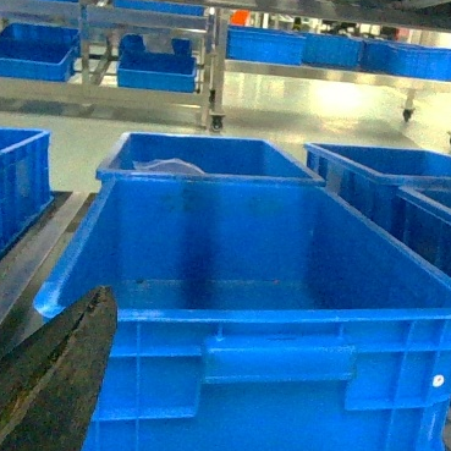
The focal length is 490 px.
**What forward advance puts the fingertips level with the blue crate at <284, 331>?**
0.167 metres

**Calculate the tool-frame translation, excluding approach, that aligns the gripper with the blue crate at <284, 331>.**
right: 0.009 metres; down: 0.161 metres

